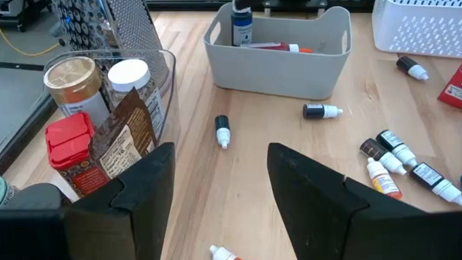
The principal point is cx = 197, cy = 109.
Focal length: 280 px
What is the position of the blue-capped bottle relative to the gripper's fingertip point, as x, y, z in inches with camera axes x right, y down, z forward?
(2.5, -6.3, 12.9)
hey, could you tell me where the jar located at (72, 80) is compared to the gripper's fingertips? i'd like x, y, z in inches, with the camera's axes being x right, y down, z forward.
(-5.7, -1.9, 7.6)
